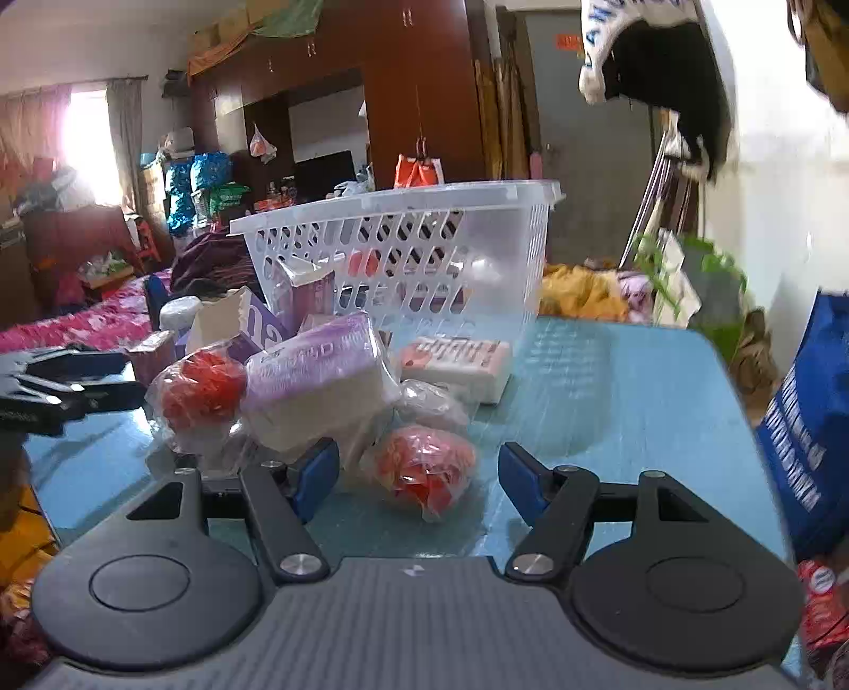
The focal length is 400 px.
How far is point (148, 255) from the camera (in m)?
2.848
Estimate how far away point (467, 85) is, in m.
2.024
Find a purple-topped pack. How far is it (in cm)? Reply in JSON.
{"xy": [340, 348], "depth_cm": 15.1}
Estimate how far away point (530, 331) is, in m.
0.337
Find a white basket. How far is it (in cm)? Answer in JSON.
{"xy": [452, 259], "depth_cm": 25.4}
